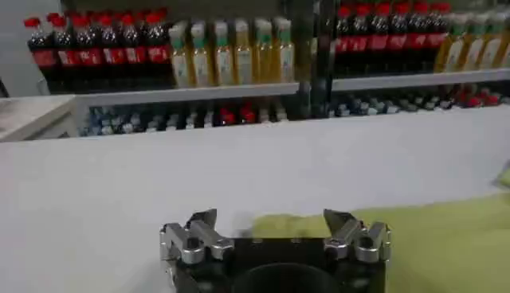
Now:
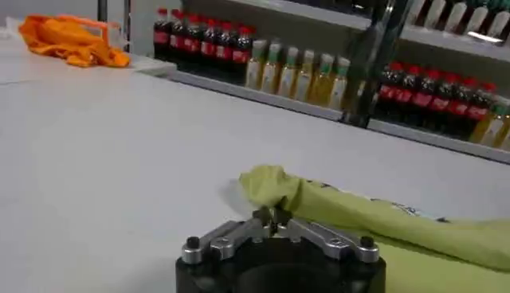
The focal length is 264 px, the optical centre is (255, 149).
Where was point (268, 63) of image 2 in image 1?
[196, 51]
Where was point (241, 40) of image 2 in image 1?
[152, 32]
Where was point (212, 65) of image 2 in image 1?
[128, 74]
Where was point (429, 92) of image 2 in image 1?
[384, 32]
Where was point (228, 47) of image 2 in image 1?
[139, 46]
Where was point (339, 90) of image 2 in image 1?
[287, 58]
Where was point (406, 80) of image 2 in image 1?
[358, 25]
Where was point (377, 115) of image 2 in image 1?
[338, 73]
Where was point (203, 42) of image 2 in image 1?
[105, 49]
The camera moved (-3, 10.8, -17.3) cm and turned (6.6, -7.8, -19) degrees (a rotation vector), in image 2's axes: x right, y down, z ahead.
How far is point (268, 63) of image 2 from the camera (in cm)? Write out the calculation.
Match in image 1: (196, 51)
Lens distortion: small
Corrected for the turn = (196, 51) rotated by (-6.6, 7.8, 19) degrees = (262, 78)
Shift in y = 78 - 63 = 15 px
Pixels from centre = 78 - 149 = -71 px
Depth = (focal length × move down - pixels from centre × move ahead) / shift = (264 × 10.8 - (-71) × (-17.3)) / 15 = (2851.2 - 1228.3) / 15 = 1622.9 / 15 = 108.2 cm
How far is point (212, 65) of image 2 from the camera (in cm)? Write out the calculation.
Match in image 1: (128, 74)
Lens distortion: small
Corrected for the turn = (128, 74) rotated by (-6.6, 7.8, 19) degrees = (196, 80)
Shift in x = 196 - 212 = -16 px
Pixels from centre = 196 - 255 = -59 px
Depth = (focal length × move right - pixels from centre × move ahead) / shift = (264 × (-3) - (-59) × (-17.3)) / (-16) = (-792 - 1020.7) / (-16) = -1812.7 / (-16) = 113.3 cm
